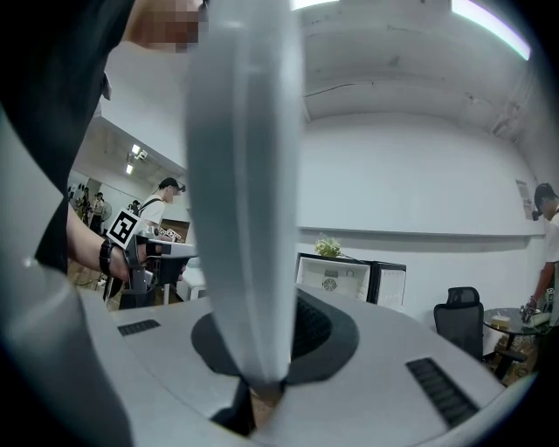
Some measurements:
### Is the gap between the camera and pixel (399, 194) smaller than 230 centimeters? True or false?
true

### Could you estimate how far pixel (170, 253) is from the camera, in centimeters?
20.2 centimeters

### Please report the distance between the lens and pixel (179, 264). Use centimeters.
22.7 centimeters

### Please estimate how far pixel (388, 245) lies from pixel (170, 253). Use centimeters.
150.0 centimeters

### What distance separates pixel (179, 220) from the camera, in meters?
2.540 meters

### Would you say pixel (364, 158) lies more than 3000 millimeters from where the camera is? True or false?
false

